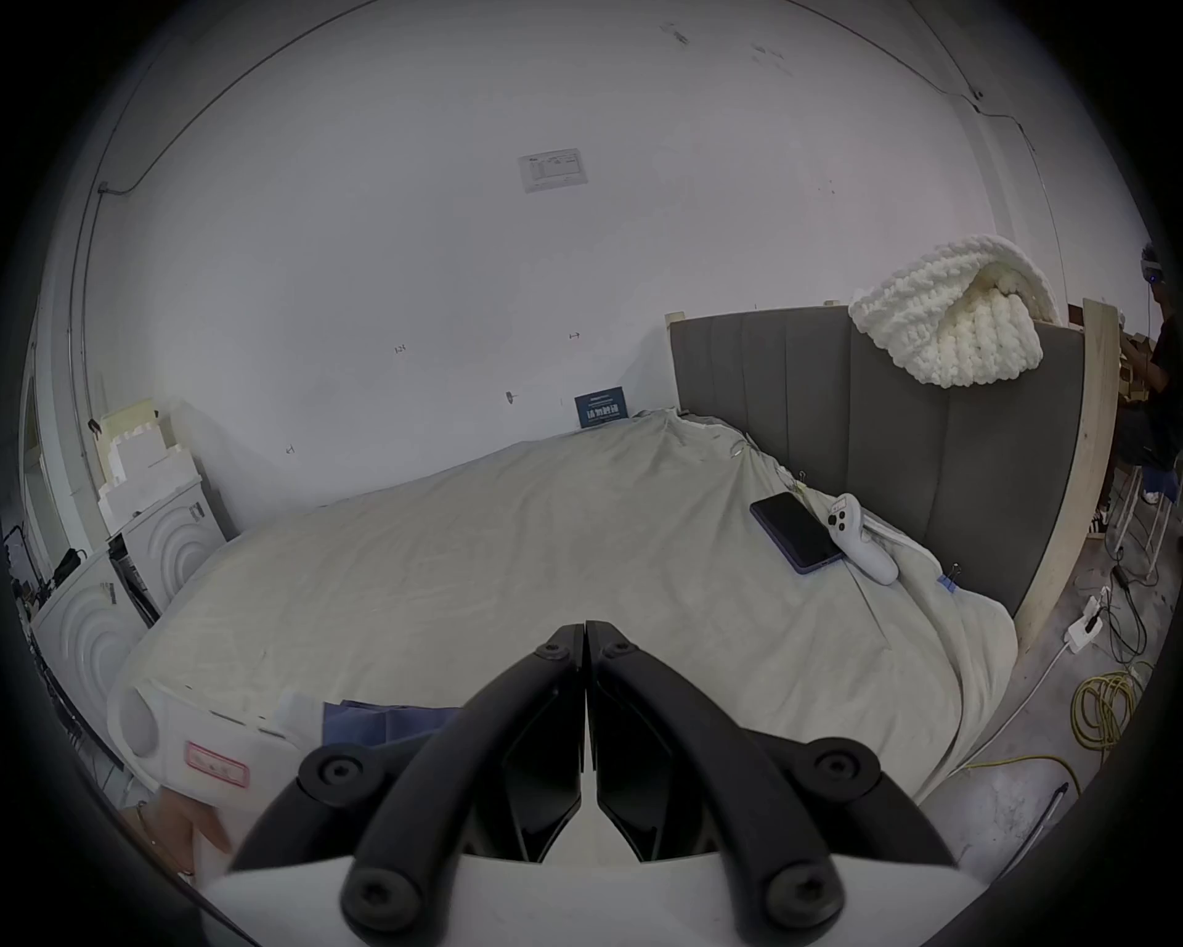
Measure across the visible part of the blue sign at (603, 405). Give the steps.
Physical size ≈ 17.3 cm
Edges: (578, 412), (624, 401)
Apparent size = √((624 − 578)² + (412 − 401)²) = 47 px
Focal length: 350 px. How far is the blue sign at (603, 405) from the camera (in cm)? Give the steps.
Distance = focal length × physical size ÷ apparent size = 350 × 17.3 ÷ 47 = 128.8 cm
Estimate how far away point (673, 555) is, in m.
0.48
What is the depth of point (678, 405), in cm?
127.9
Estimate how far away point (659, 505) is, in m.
0.60
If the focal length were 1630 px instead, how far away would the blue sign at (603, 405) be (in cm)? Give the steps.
Distance = focal length × physical size ÷ apparent size = 1630 × 17.3 ÷ 47 = 600.0 cm
